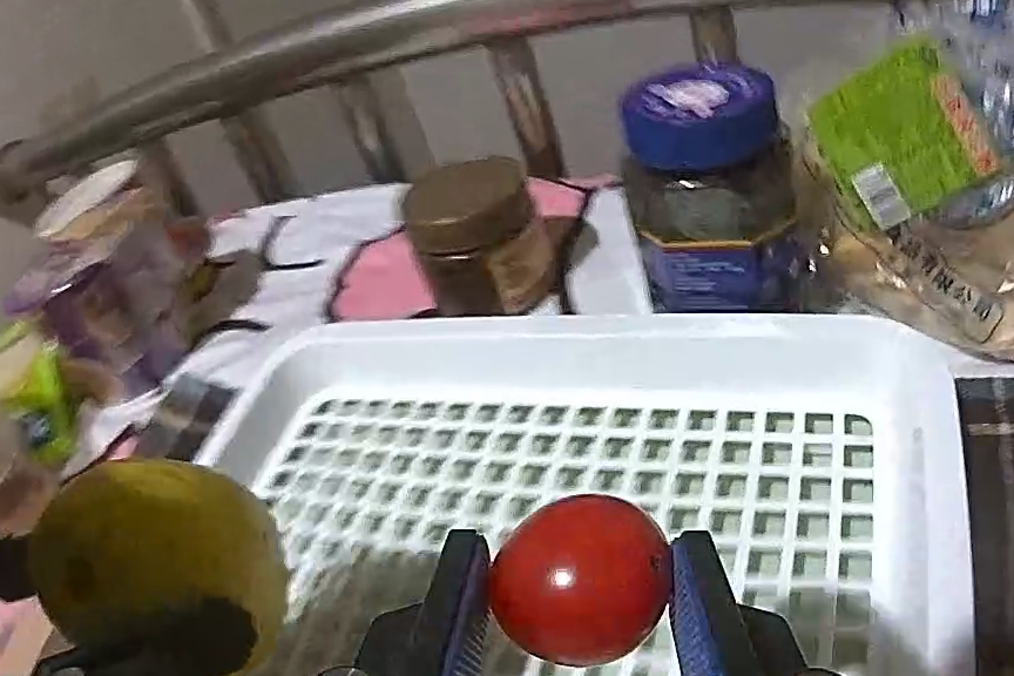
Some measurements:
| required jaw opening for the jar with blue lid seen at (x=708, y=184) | 65 millimetres |
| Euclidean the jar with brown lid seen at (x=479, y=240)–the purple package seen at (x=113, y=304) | 245 millimetres |
